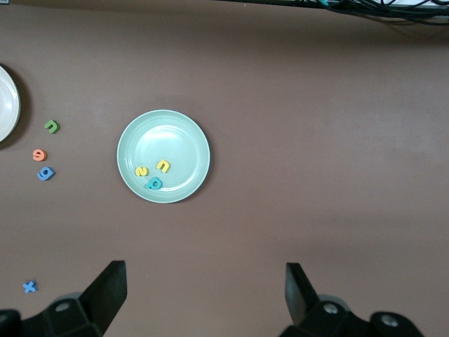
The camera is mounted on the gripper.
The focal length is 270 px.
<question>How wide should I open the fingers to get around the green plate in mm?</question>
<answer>about 199 millimetres</answer>
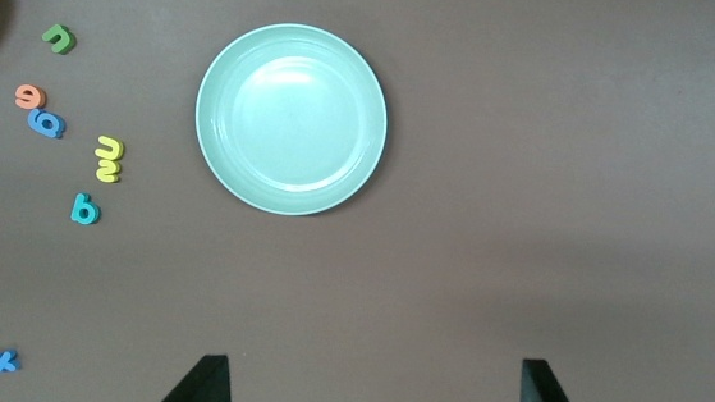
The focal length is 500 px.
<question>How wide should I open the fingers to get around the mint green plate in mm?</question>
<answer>about 200 millimetres</answer>
